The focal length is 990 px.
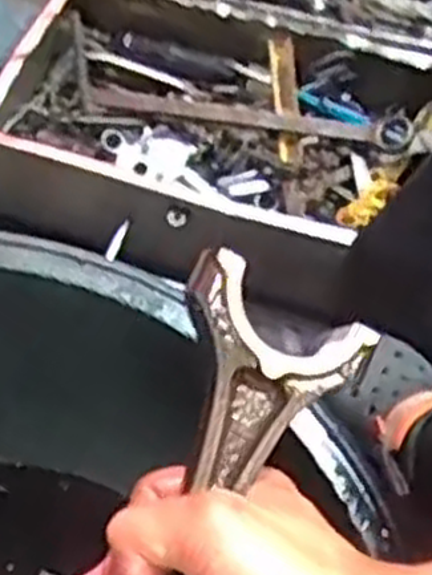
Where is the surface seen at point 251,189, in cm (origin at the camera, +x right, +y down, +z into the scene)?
(3.3, -9.0, 92.3)

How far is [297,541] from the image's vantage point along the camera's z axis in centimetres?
32.4

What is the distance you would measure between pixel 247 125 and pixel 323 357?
1.898ft

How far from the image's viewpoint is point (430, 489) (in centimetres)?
71.8

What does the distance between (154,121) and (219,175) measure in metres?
0.089

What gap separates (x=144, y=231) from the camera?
0.888 meters

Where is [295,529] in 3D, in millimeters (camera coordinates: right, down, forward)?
(27, 82, 329)

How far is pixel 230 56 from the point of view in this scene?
989 mm

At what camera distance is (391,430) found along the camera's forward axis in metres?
0.733

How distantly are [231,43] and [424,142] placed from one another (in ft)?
0.716

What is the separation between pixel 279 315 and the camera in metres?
0.883

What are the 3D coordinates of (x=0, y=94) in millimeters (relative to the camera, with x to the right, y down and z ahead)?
(-191, -170, 890)

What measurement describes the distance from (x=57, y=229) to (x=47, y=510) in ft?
0.885

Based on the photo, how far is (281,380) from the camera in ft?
1.196

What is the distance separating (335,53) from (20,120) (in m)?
0.306

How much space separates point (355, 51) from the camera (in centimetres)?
94.4

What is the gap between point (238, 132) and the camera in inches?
36.33

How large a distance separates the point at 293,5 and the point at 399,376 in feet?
1.294
